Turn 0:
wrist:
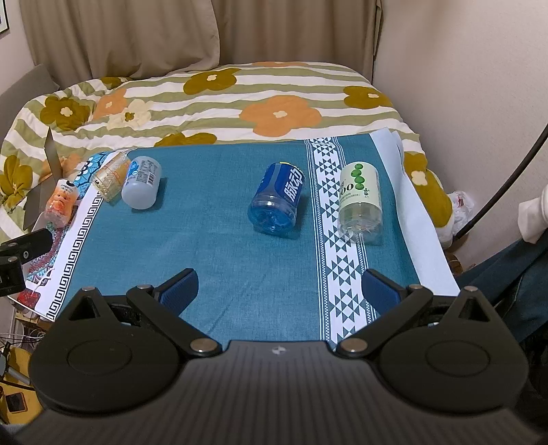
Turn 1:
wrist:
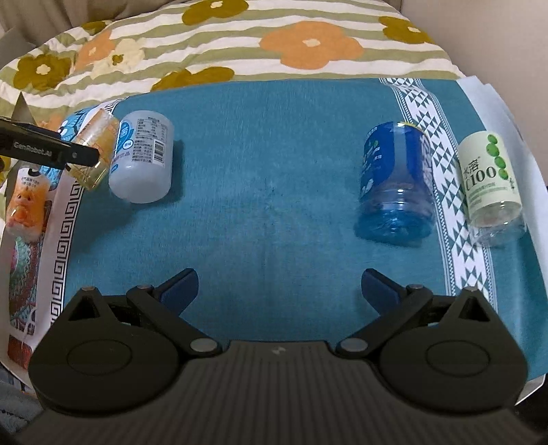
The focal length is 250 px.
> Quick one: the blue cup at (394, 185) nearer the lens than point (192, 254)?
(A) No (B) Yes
(B)
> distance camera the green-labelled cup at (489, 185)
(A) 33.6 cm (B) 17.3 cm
(B)
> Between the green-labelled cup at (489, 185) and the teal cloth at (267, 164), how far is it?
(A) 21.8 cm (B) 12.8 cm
(A)
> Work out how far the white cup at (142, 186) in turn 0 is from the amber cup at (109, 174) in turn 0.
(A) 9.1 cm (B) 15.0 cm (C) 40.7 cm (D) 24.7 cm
(A)
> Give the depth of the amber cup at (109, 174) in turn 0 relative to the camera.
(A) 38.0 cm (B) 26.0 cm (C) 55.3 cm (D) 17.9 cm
(A)
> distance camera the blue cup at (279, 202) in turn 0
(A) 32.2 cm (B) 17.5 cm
(A)
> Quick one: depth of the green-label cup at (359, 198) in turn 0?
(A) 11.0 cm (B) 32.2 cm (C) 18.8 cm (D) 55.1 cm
(B)
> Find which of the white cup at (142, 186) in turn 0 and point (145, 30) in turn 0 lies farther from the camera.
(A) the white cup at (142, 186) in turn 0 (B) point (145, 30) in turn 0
(B)
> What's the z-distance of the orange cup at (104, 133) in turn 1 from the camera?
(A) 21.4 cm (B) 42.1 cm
(A)
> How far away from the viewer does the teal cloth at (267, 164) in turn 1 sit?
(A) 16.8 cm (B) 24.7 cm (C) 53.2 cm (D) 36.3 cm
(B)
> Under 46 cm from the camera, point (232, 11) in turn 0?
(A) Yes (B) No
(B)
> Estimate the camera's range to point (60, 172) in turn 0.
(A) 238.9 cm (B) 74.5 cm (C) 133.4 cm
(B)
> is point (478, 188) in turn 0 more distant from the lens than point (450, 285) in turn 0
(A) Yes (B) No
(A)
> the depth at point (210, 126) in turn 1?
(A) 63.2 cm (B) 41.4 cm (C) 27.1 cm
(C)
